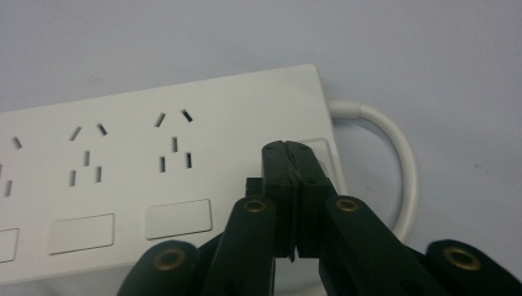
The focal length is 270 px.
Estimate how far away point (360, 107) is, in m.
0.147
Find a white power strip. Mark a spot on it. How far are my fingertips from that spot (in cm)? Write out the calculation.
Where the fingertips would meet: at (281, 163), depth ≈ 11.2 cm
White power strip: at (154, 167), depth ≈ 12.7 cm
Ahead = object depth - fingertip depth = 12.7 - 11.2 = 1.5 cm
Right of the fingertips ≈ -5.9 cm
Down from the fingertips ≈ 0.3 cm
Total distance = sqrt(ahead^2 + right^2 + down^2) = sqrt(1.5^2 + (-5.9)^2 + 0.3^2) = 6.1 cm
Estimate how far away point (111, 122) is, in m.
0.137
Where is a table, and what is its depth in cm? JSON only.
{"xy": [430, 56], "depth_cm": 16.6}
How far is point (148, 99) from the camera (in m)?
0.140
